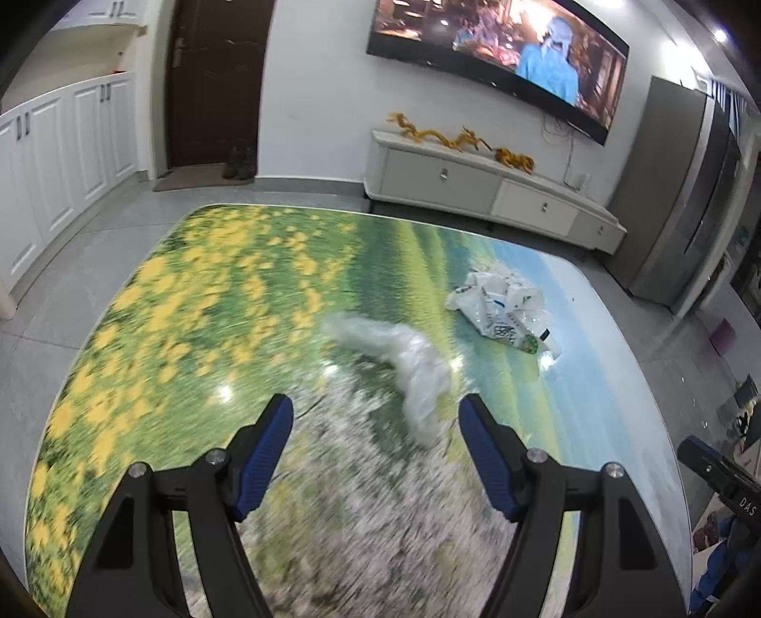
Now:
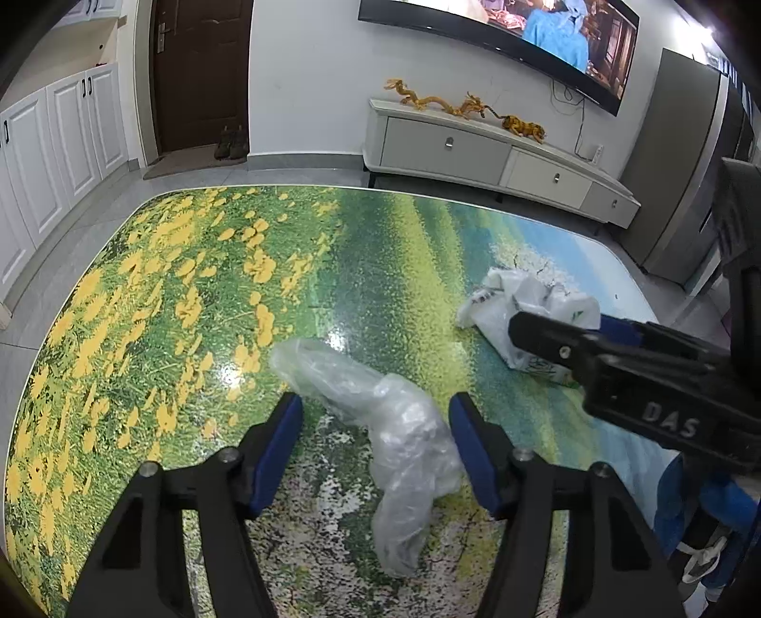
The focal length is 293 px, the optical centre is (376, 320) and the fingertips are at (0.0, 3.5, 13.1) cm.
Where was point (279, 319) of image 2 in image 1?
[323, 297]
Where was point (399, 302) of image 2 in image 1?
[402, 291]
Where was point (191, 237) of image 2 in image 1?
[245, 241]
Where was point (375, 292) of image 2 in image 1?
[386, 285]
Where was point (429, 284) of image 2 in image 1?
[422, 282]
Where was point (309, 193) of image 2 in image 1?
[334, 216]
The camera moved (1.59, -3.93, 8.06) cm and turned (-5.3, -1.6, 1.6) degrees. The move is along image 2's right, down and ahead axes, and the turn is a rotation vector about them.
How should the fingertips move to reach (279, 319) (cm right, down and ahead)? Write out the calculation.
In image 1: (323, 297)
Lens distortion: small
With the camera's turn undone = (323, 297) rotated by (5.3, 1.6, -1.6) degrees = (330, 271)
Parallax in x = 330 - 279 = 51 px
Pixels from centre = 330 - 376 = -46 px
Depth = (focal length * move right - pixels from centre * move ahead) / parallax = (293 * 1.59 - (-46) * 8.06) / 51 = (465.87 - (-370.76)) / 51 = 836.63 / 51 = 16.4 cm
Right of the camera ≈ -5.6 cm
Down from the camera ≈ -0.1 cm
From the fingertips = (right, down, depth) - fingertips = (-5.6, -0.1, 16.4) - (0.0, 3.5, 13.1) = (-5.6, -3.6, 3.3) cm
If I closed now, would that point be between the fingertips? no
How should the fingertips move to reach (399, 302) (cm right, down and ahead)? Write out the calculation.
In image 1: (402, 291)
Lens distortion: small
With the camera's turn undone = (402, 291) rotated by (5.3, 1.6, -1.6) degrees = (409, 262)
Parallax in y = 262 - 302 = -40 px
Pixels from centre = 262 - 320 = -58 px
Depth = (focal length * move down - pixels from centre * move ahead) / parallax = (293 * (-3.93) - (-58) * 8.06) / (-40) = (-1151.49 - (-467.48)) / (-40) = -684.01 / (-40) = 17.1 cm
Right of the camera = (x - centre x) * depth / focal length = (399 - 376) * 17.1 / 293 = 1.3 cm
Down from the camera = (y - centre y) * depth / focal length = (302 - 320) * 17.1 / 293 = -1.1 cm
From the fingertips = (right, down, depth) - fingertips = (1.3, -1.1, 17.1) - (0.0, 3.5, 13.1) = (1.3, -4.6, 4.0) cm
If I closed now, would that point be between the fingertips? no
